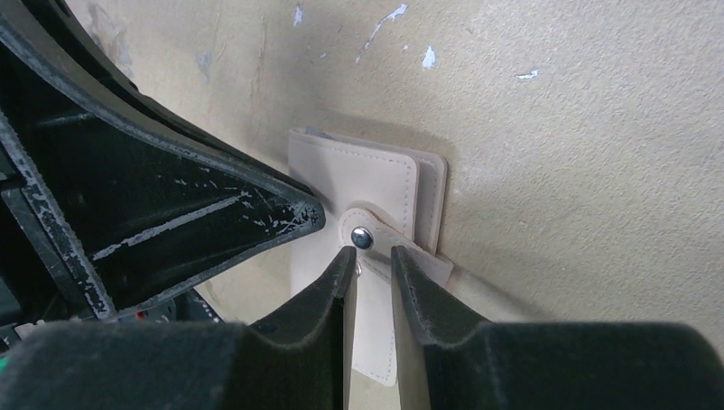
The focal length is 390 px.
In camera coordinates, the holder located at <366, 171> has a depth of 15.5 cm.
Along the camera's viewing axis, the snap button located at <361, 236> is 15.8 cm out.
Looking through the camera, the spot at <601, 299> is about 12.3 cm away.
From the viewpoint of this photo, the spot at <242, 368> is 3.4 cm away.
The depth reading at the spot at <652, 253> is 11.0 cm.
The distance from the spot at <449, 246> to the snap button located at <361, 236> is 3.5 cm.
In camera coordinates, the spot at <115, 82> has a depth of 13.5 cm.
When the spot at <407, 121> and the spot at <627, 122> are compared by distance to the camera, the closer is the spot at <627, 122>.
